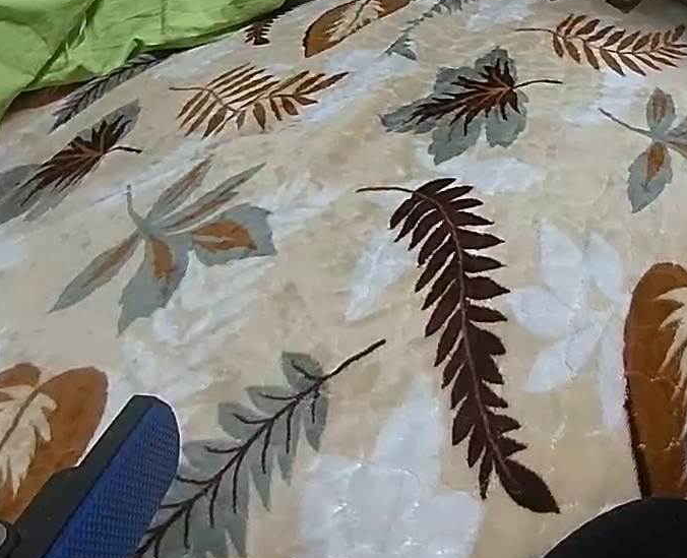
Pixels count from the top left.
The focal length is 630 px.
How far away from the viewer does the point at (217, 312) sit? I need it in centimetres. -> 35.2
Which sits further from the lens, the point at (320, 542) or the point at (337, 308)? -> point at (337, 308)
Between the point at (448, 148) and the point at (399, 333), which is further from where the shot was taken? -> point at (448, 148)
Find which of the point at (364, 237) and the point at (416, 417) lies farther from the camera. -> point at (364, 237)
